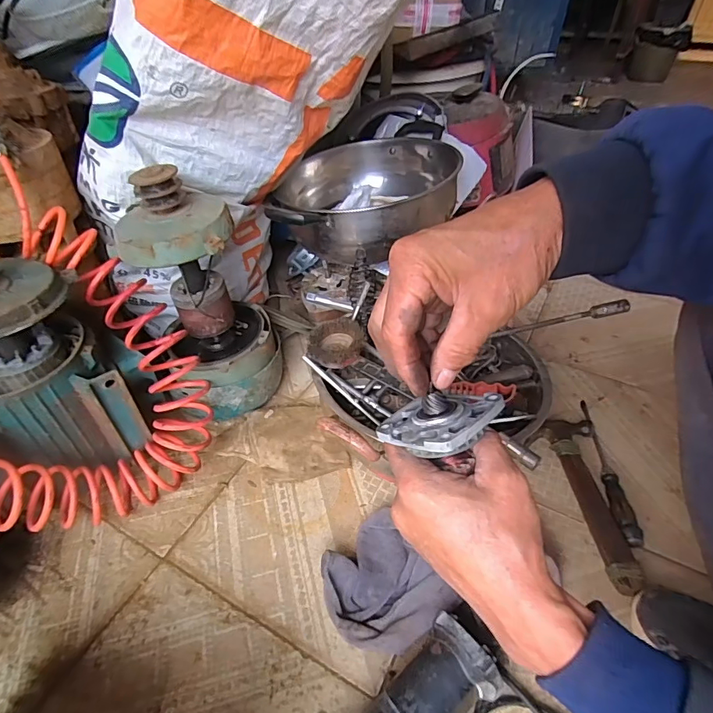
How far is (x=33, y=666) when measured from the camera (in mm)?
465

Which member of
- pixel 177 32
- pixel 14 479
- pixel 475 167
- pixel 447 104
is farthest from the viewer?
pixel 447 104

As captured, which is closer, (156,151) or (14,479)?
(14,479)

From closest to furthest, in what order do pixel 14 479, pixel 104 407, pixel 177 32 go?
1. pixel 177 32
2. pixel 14 479
3. pixel 104 407

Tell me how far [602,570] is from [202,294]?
24.18 inches

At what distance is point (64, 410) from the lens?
53.7 centimetres

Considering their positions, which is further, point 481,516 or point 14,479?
point 14,479

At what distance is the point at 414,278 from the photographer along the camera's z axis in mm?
249

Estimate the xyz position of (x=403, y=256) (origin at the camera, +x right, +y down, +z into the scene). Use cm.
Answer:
(2.5, -5.5, 24.9)

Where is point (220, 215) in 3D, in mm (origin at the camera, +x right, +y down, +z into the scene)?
(-168, -174, 549)

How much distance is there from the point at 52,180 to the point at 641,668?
0.750m

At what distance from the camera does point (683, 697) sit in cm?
22.0

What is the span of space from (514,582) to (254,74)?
544 millimetres

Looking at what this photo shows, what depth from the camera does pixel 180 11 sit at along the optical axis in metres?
0.424

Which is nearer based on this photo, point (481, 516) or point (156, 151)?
point (481, 516)

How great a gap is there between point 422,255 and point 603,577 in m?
0.505

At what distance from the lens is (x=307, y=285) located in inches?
33.65

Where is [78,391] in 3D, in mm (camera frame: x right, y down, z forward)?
(-343, 43, 537)

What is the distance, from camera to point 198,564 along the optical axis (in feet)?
1.796

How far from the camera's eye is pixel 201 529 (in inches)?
22.97

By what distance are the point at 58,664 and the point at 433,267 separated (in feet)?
1.880

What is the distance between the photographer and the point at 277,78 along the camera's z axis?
1.699 ft

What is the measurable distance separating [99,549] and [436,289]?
56.3 centimetres
